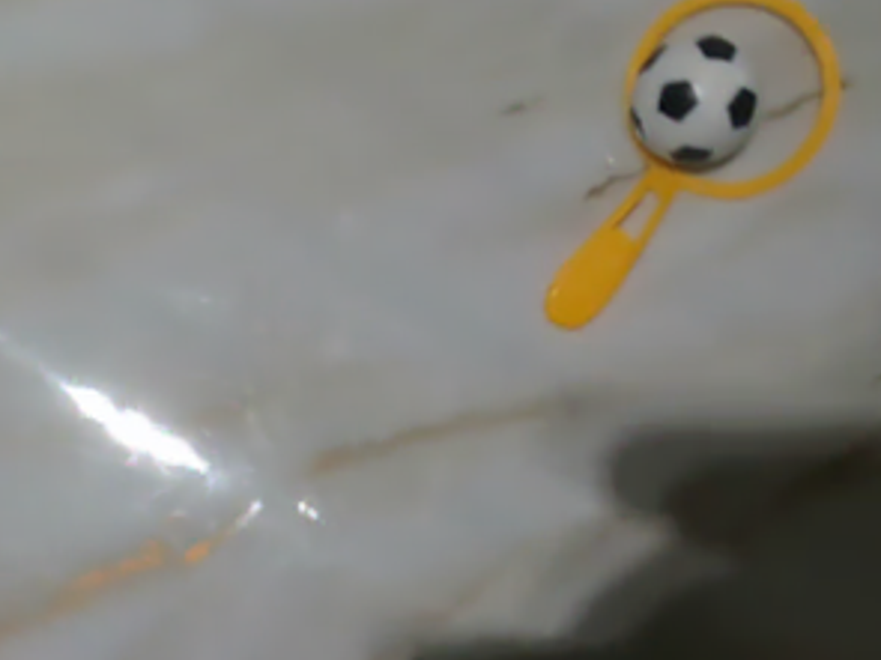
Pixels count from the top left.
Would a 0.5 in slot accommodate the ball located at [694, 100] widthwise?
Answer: no
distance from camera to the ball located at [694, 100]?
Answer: Approximately 36.0 cm.
